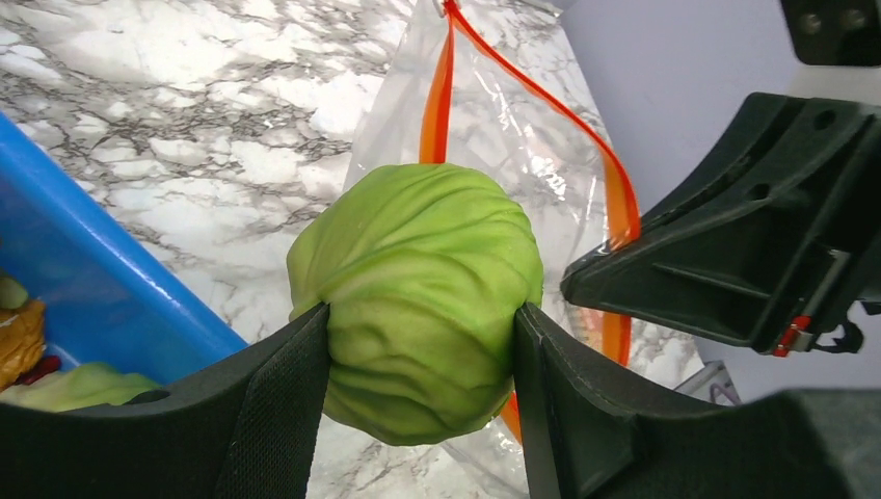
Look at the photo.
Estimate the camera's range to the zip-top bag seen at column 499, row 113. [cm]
63 cm
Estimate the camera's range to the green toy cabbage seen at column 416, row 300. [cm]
12 cm
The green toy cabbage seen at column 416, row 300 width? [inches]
3 in
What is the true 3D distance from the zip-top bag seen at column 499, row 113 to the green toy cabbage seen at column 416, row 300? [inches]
22 in
